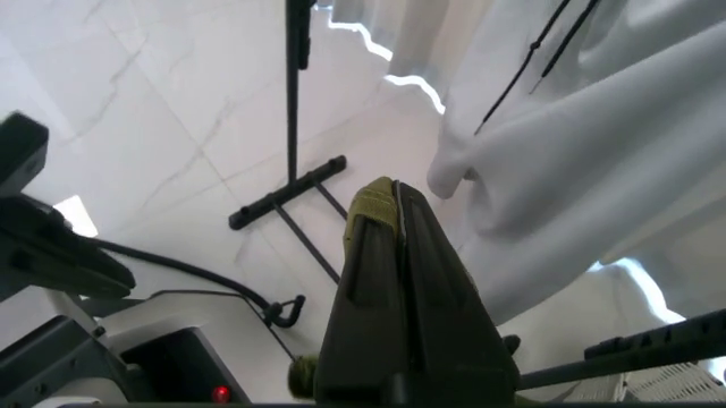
In this image, the spot at 359,59 is behind the spot at 45,333 by roughly 109.8 centimetres.
Seen from the camera, of the spot at 707,249 and the spot at 418,71 the further one is the spot at 418,71.
The camera sees the spot at 625,313 at a depth of 107.7 centimetres.
The scene depth at the spot at 132,163 is 106.3 centimetres.
From the lens, the spot at 94,205 is about 97.2 centimetres away.
The spot at 707,249 and the spot at 45,333 sit about 137.2 centimetres from each other.
